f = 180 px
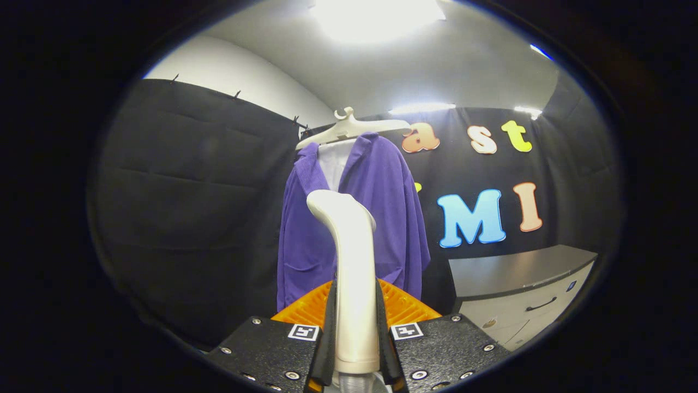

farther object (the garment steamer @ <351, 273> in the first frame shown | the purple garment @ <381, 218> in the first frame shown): The purple garment
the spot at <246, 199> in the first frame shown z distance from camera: 83.1 cm
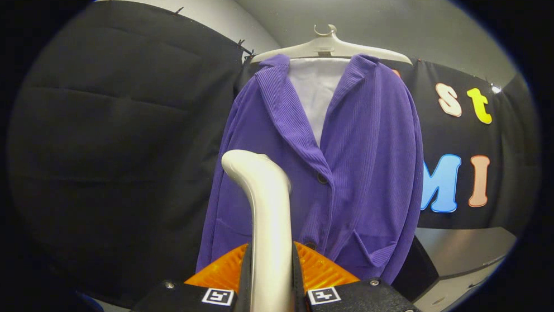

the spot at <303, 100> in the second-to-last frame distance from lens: 211.4 cm
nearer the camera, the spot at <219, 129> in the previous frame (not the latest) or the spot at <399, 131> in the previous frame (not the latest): The spot at <399, 131> in the previous frame (not the latest)
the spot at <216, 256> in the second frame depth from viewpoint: 28.9 cm
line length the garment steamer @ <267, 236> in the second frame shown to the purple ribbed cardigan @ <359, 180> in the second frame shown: 15.8 cm
